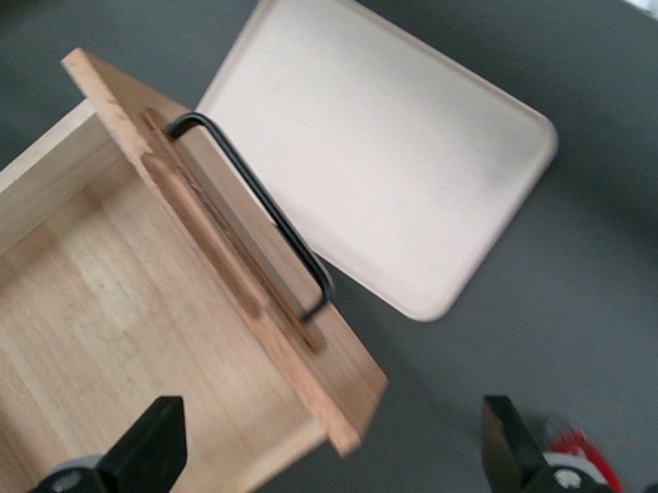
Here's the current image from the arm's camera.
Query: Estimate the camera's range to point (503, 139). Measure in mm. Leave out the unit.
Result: 553
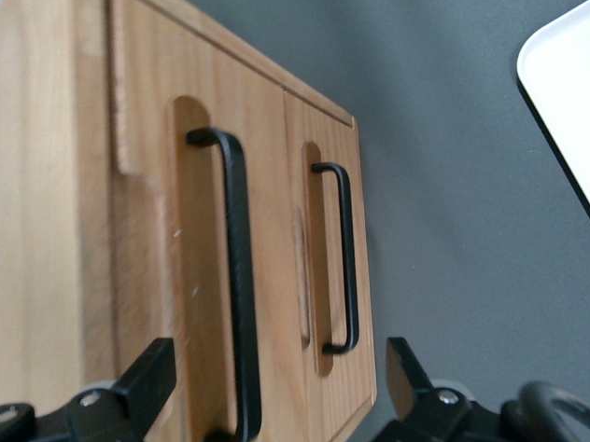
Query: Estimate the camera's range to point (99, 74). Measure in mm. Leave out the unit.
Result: 157
